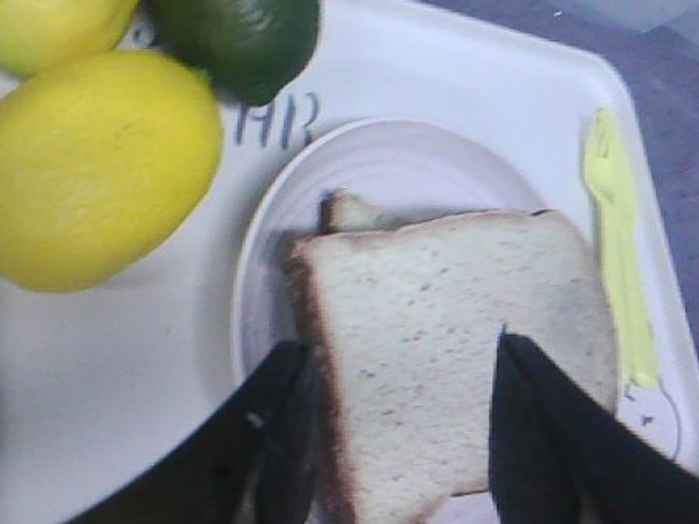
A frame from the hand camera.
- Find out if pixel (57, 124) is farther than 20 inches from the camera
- No.
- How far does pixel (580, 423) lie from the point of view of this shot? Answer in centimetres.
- Pixel (580, 423) sits about 8.7 centimetres away.
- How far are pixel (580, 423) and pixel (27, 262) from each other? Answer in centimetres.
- roughly 17.1 centimetres
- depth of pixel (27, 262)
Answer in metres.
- I'd say 0.213 metres.
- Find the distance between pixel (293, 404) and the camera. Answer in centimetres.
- I'd estimate 10.0 centimetres.
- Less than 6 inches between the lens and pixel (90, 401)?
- No.
